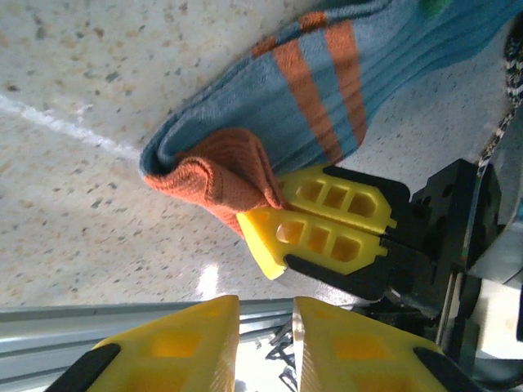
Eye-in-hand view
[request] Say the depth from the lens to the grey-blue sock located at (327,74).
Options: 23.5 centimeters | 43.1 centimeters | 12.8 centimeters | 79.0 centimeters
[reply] 12.8 centimeters
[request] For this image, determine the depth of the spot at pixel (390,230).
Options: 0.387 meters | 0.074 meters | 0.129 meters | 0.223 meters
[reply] 0.129 meters
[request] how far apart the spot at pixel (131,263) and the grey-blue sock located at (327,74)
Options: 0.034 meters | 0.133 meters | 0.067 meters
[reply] 0.133 meters
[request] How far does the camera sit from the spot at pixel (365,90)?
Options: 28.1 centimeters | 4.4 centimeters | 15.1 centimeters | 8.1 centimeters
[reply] 15.1 centimeters
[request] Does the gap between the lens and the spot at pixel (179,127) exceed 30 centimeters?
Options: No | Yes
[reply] No
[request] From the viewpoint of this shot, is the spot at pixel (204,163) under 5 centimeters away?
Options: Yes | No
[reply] No
